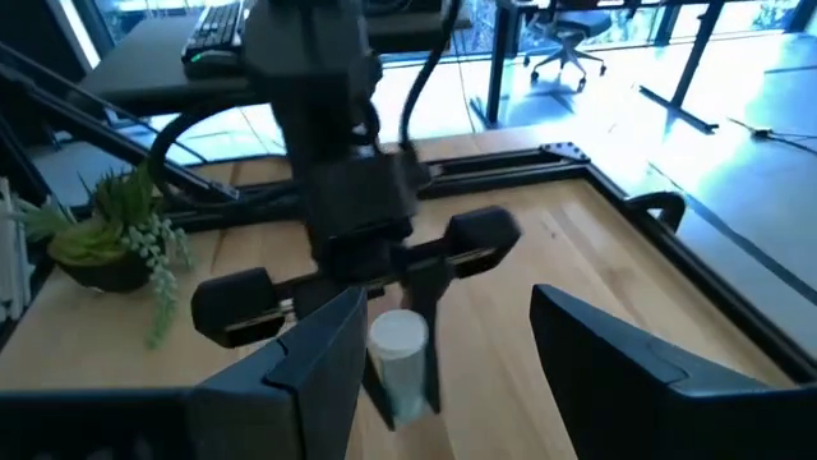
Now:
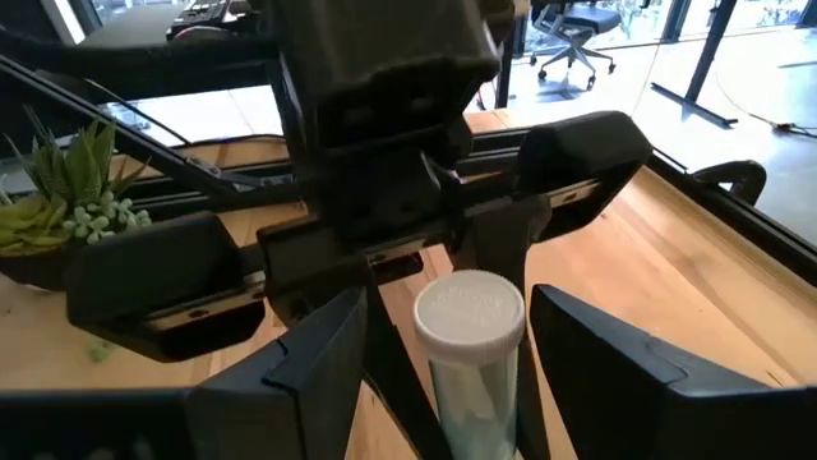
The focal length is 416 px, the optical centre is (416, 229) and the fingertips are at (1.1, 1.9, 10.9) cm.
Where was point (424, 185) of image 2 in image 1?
[381, 260]
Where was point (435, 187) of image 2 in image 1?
[387, 260]
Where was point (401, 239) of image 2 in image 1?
[371, 281]
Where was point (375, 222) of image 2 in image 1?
[356, 274]
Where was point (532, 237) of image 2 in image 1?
[452, 280]
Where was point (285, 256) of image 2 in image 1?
[305, 291]
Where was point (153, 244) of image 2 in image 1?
[234, 287]
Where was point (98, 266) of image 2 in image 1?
[206, 299]
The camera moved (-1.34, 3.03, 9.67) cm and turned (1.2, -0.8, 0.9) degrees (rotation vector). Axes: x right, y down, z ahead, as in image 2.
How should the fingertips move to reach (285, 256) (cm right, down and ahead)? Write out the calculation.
In image 1: (305, 291)
Lens distortion: small
Corrected for the turn = (305, 291) rotated by (-1.2, 0.8, -0.9) degrees = (312, 301)
Shift in y = 301 - 256 = 45 px
Pixels from centre = 301 - 229 = 72 px
Depth = (focal length * move down - pixels from centre * move ahead) / shift = (416 * 3.03 - 72 * 9.67) / 45 = (1260.48 - 696.24) / 45 = 564.24 / 45 = 12.5 cm
Right of the camera = (x - centre x) * depth / focal length = (285 - 416) * 12.5 / 416 = -3.9 cm
Down from the camera = (y - centre y) * depth / focal length = (256 - 229) * 12.5 / 416 = 0.8 cm
From the fingertips = (right, down, depth) - fingertips = (-3.9, 0.8, 12.5) - (1.1, 1.9, 10.9) = (-5.0, -1.1, 1.6) cm
If I closed now, would that point be between the fingertips? no
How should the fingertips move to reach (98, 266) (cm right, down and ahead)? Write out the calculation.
In image 1: (206, 299)
Lens distortion: small
Corrected for the turn = (206, 299) rotated by (-1.2, 0.8, -0.9) degrees = (214, 311)
Shift in x = 214 - 98 = 116 px
Pixels from centre = 214 - 416 = -202 px
Depth = (focal length * move right - pixels from centre * move ahead) / shift = (416 * (-1.34) - (-202) * 9.67) / 116 = (-557.44 - (-1953.34)) / 116 = 1395.9 / 116 = 12.0 cm
Right of the camera = (x - centre x) * depth / focal length = (98 - 416) * 12.0 / 416 = -9.2 cm
Down from the camera = (y - centre y) * depth / focal length = (266 - 229) * 12.0 / 416 = 1.1 cm
From the fingertips = (right, down, depth) - fingertips = (-9.2, 1.1, 12.0) - (1.1, 1.9, 10.9) = (-10.3, -0.8, 1.1) cm
If I closed now, would that point be between the fingertips? no
